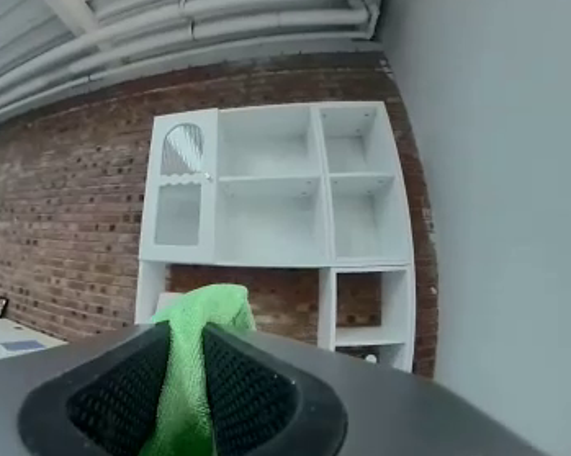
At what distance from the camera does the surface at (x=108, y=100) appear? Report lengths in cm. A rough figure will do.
about 131 centimeters

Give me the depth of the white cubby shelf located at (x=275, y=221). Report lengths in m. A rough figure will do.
about 1.15 meters

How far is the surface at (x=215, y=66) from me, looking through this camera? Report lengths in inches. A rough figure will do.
about 55 inches

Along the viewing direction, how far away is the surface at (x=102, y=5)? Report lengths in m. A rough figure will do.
about 0.96 meters

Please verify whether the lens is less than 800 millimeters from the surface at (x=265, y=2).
no

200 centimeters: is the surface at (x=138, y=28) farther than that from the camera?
no

